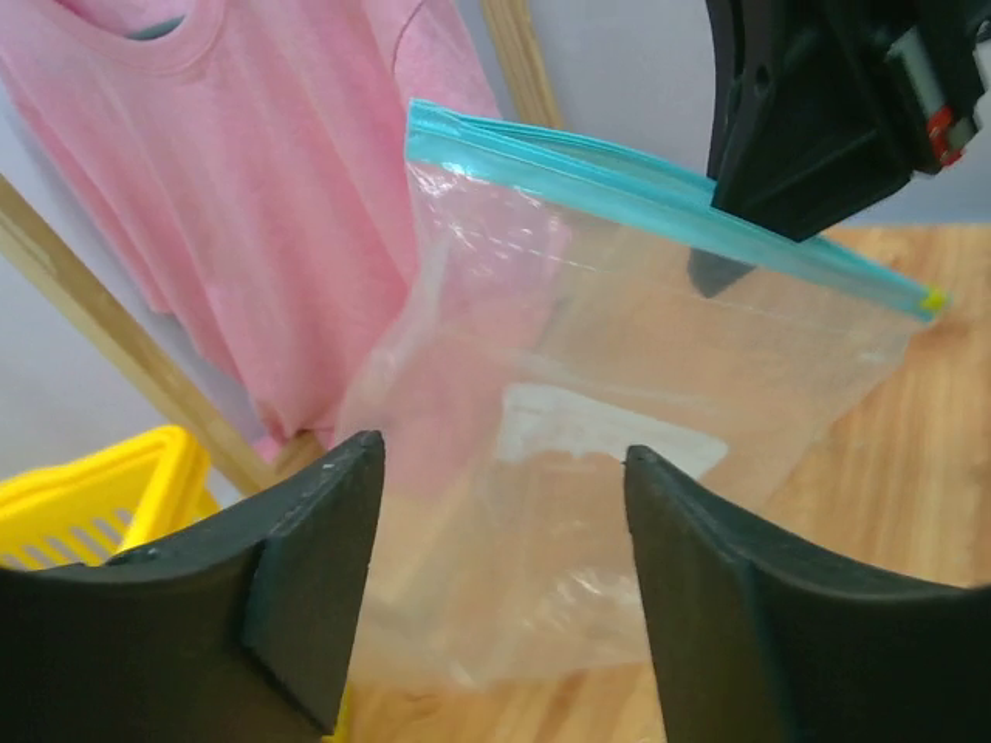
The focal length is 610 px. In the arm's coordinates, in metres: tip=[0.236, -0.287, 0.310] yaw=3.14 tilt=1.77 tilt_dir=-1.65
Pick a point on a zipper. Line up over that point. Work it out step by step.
Zipper: at (655, 192)
Going straight down, the gripper lands: below the image
Offset right in the image ≈ 0.059 m
Offset up in the image ≈ 0.110 m
Image right, in the arm's axes = (cos(yaw), sin(yaw)) = (cos(3.14), sin(3.14)) = (-1.000, 0.002)
Image up, in the arm's axes = (-sin(yaw), cos(yaw)) = (-0.002, -1.000)
Move = offset right × image right + offset up × image up = 0.059 × (-1.000, 0.002) + 0.110 × (-0.002, -1.000) = (-0.059, -0.110) m
Target = tip + move = (0.236, -0.287) + (-0.059, -0.110) = (0.177, -0.397) m
Distance to move = √((-0.059)² + (-0.110)²) = 0.125 m
Lined up before the move (within 0.02 m)? 0.125 ≥ 0.02, so no
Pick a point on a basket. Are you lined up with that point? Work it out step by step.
Basket: at (87, 510)
Going straight down, the gripper lands: below the image
Offset right in the image ≈ -0.283 m
Offset up in the image ≈ 0.113 m
Image right, in the arm's axes = (cos(yaw), sin(yaw)) = (cos(3.14), sin(3.14)) = (-1.000, 0.002)
Image up, in the arm's axes = (-sin(yaw), cos(yaw)) = (-0.002, -1.000)
Move = offset right × image right + offset up × image up = -0.283 × (-1.000, 0.002) + 0.113 × (-0.002, -1.000) = (0.283, -0.114) m
Target = tip + move = (0.236, -0.287) + (0.283, -0.114) = (0.519, -0.401) m
Distance to move = √(0.283² + (-0.114)²) = 0.305 m
Lined up (within 0.02 m)? 0.305 ≥ 0.02, so no
